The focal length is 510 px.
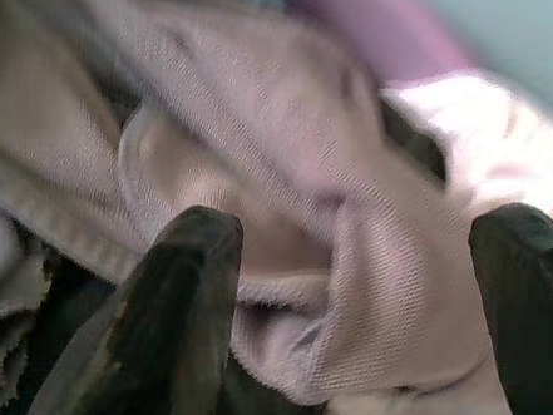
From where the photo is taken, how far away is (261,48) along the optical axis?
0.609 feet

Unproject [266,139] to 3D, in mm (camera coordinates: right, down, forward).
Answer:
(-3, -20, 153)

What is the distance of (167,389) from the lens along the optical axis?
63 mm

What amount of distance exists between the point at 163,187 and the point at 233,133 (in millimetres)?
28

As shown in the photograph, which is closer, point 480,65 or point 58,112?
point 58,112

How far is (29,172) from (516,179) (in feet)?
0.562

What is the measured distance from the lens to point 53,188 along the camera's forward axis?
155mm

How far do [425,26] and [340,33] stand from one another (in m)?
0.040

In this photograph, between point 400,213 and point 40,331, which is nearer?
point 400,213

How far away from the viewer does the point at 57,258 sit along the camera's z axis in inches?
6.18

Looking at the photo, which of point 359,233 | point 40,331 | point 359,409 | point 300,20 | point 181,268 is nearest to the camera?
point 181,268

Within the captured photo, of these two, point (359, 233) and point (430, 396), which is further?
point (430, 396)

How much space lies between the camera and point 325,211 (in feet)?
0.459

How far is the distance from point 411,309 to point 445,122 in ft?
0.399

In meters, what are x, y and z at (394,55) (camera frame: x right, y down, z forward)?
(0.054, -0.069, 0.226)

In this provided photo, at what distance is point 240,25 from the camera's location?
19.6 cm

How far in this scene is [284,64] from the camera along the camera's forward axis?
18.2cm

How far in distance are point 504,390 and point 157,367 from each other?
6.3 centimetres

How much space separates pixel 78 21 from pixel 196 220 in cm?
11.3

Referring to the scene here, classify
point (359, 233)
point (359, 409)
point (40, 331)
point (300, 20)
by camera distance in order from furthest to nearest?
1. point (300, 20)
2. point (359, 409)
3. point (40, 331)
4. point (359, 233)

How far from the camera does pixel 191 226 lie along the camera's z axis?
91mm

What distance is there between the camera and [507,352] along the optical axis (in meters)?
0.086

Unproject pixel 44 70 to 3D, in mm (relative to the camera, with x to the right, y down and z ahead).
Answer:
(-73, -43, 166)
